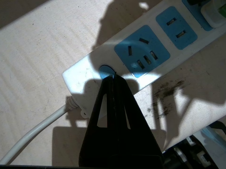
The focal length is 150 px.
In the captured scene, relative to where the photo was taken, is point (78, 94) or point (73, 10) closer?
point (78, 94)

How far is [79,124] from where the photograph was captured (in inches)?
7.26

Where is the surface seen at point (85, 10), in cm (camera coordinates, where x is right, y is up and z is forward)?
(-3.5, 9.4, 19.7)

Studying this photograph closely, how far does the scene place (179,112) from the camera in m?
0.19

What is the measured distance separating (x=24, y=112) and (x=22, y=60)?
0.07 metres

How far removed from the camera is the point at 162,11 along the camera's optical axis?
15.4 cm

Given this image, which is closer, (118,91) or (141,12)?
(118,91)

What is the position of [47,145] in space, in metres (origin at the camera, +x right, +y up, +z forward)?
(-0.079, -0.075, 0.184)

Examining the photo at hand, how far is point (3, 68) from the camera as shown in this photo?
19.2 cm

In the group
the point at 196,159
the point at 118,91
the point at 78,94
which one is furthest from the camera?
the point at 196,159

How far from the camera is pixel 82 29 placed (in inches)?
7.65

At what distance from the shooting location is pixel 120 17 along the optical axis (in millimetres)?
195

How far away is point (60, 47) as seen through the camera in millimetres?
193

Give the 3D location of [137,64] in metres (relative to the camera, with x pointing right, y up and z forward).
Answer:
(0.023, 0.018, 0.148)

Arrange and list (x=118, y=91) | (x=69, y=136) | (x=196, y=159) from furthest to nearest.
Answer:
(x=196, y=159), (x=69, y=136), (x=118, y=91)

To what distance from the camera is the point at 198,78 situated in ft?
0.64

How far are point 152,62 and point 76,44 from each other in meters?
0.10

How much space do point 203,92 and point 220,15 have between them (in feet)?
0.29

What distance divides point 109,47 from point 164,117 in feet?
0.35

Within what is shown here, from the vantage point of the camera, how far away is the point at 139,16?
0.639 ft

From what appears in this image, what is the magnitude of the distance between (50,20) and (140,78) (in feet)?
0.45

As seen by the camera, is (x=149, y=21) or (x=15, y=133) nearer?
(x=149, y=21)

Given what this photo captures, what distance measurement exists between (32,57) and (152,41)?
145mm
